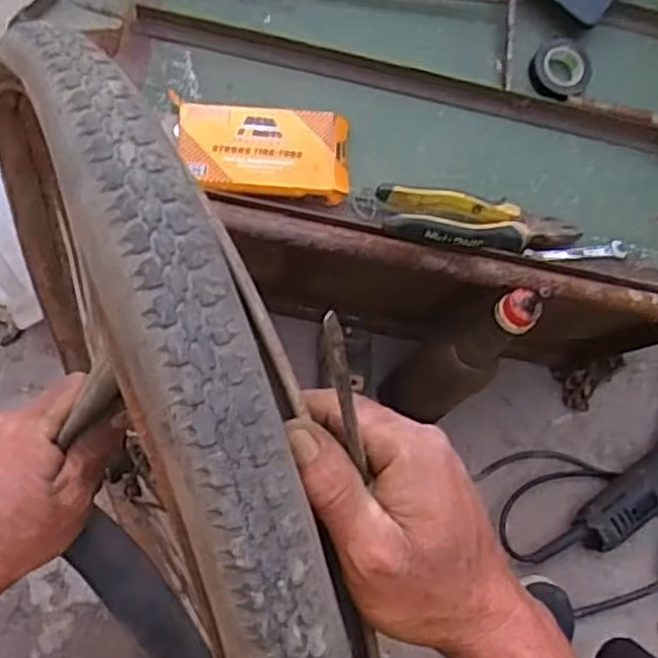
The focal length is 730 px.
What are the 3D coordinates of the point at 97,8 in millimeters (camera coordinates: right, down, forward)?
(-293, -406, 919)

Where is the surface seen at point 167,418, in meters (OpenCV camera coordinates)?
(-0.060, 0.034, 0.272)

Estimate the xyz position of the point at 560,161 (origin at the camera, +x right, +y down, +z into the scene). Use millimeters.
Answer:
(222, -161, 700)

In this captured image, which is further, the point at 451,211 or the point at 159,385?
the point at 451,211

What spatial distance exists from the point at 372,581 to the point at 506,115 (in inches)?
20.99

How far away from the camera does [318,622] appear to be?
0.280 m

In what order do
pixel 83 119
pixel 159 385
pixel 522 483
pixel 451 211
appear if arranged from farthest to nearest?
pixel 522 483
pixel 451 211
pixel 83 119
pixel 159 385

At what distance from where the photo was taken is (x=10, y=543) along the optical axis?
383 millimetres

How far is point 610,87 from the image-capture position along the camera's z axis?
0.722 metres

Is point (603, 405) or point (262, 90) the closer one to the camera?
point (262, 90)

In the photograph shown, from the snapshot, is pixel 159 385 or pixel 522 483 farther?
pixel 522 483

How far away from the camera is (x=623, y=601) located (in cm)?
84.8

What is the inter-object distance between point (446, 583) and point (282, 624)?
0.067m

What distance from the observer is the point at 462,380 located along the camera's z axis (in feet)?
2.399

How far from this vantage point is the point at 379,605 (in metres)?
0.293

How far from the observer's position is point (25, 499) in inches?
15.06

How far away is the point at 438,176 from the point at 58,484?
44.9 cm

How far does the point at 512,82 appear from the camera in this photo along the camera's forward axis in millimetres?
710

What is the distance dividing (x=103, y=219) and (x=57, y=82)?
0.275 ft

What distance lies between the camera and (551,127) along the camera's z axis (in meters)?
0.701

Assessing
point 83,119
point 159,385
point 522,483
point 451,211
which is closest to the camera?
point 159,385

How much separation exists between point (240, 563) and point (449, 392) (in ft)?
1.657

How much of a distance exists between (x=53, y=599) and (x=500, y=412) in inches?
21.90
